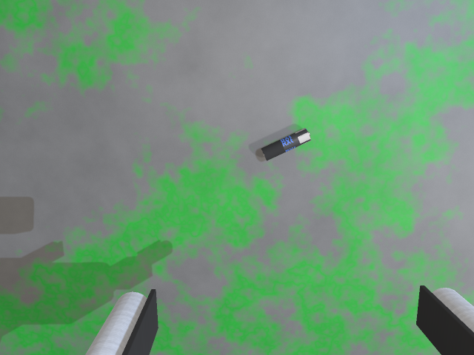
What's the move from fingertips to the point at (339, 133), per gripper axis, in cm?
Right by 9.1 centimetres, up by 4.0 centimetres, forward by 25.7 centimetres.
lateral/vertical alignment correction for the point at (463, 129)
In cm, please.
Right by 21.8 centimetres, up by 4.5 centimetres.
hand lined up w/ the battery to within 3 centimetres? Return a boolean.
False
